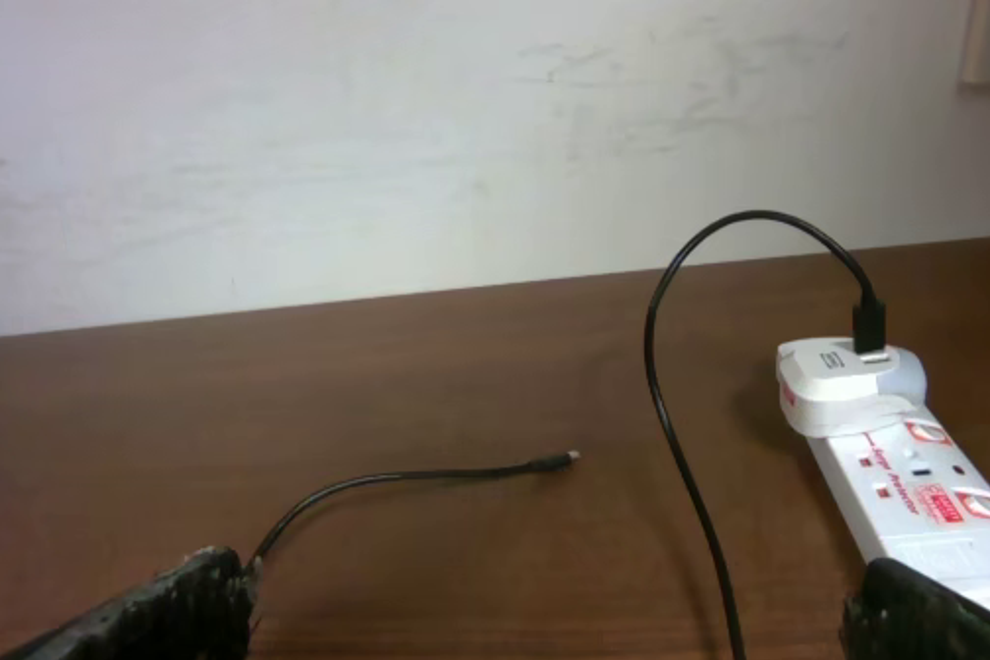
In this image, the strip at (926, 499) sits on the gripper's right.
